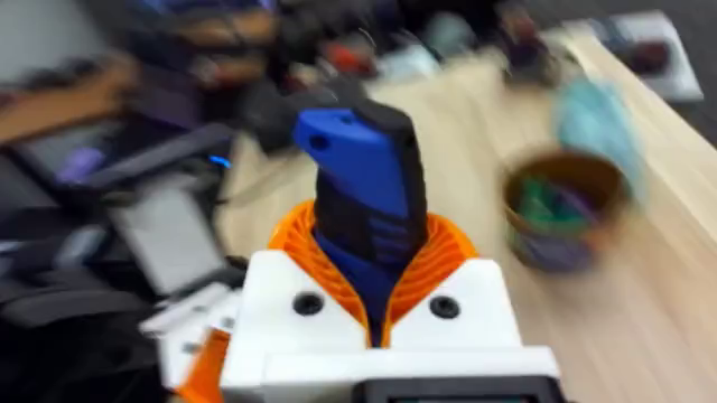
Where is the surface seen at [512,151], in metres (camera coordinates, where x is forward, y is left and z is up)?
(0.714, -0.260, 0.076)

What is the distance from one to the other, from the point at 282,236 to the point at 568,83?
0.823m

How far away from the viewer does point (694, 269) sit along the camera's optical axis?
1.578ft

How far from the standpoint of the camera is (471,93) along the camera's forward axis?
0.887 m

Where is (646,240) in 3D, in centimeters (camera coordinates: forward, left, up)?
(52.4, -36.3, -5.7)

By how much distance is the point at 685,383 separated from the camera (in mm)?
399

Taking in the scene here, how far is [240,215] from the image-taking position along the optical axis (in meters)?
0.772

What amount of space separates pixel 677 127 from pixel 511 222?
391 mm

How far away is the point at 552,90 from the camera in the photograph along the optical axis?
2.678ft

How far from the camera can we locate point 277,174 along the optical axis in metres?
0.841

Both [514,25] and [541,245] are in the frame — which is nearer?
[541,245]

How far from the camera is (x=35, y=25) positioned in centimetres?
261.7

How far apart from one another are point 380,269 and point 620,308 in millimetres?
430

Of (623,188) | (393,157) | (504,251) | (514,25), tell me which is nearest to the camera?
(393,157)

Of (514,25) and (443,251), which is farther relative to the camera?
(514,25)

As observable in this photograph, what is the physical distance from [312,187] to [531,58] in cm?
49.9

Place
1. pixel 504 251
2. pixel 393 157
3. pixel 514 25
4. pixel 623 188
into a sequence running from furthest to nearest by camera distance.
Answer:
pixel 514 25 > pixel 504 251 > pixel 623 188 > pixel 393 157

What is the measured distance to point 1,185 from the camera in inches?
86.06

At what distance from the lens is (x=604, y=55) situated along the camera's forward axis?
0.873 m

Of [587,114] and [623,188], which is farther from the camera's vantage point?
[587,114]

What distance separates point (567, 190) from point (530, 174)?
5.2cm

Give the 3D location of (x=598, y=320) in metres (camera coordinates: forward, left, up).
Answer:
(0.465, -0.268, -0.143)

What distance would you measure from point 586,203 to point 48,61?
328.4 cm
